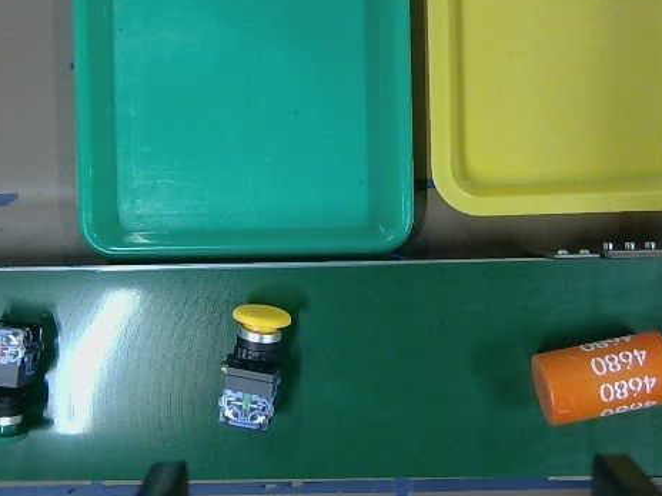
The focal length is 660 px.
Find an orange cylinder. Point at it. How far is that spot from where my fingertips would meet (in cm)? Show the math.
Where the fingertips would meet: at (385, 472), depth ≈ 16.0 cm
Orange cylinder: at (621, 375), depth ≈ 43.2 cm
Ahead = object depth - fingertip depth = 43.2 - 16.0 = 27.2 cm
Right of the fingertips ≈ 17.3 cm
Down from the fingertips ≈ 3.5 cm
Total distance = sqrt(ahead^2 + right^2 + down^2) = sqrt(27.2^2 + 17.3^2 + 3.5^2) = 32.4 cm
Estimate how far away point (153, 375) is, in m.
0.459
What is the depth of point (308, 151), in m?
0.517
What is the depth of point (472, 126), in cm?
51.2
